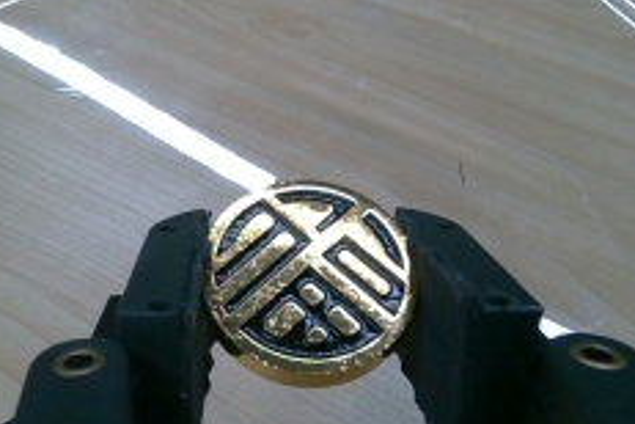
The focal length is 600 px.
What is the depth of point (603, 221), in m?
0.203
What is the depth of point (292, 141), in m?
0.227
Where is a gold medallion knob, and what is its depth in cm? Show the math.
Position in the image: (309, 276)
Endpoints: (309, 183), (309, 384)
Size in pixels = 384 − 183 = 201 px
True size ≈ 3.0 cm
Depth = focal length × true size ÷ size in pixels = 600 × 3.0 ÷ 201 = 9.0 cm
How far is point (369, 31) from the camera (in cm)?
26.9
